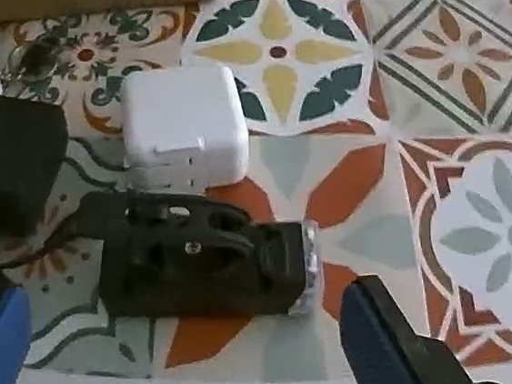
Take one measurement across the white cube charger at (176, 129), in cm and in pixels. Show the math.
Actual size ≈ 4.3 cm
Endpoints: (123, 133), (247, 125)
Size in the image = √((247 − 123)² + (133 − 125)²) = 124 px
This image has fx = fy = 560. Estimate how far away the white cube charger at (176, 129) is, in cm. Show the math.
Distance from the camera = focal length × actual size ÷ size in the image = 560 × 4.3 ÷ 124 = 19.4 cm
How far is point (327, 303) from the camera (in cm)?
17.9
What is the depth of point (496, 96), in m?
0.227
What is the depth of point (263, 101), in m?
0.237
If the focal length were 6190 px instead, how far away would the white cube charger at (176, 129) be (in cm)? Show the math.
Distance from the camera = focal length × actual size ÷ size in the image = 6190 × 4.3 ÷ 124 = 214.7 cm
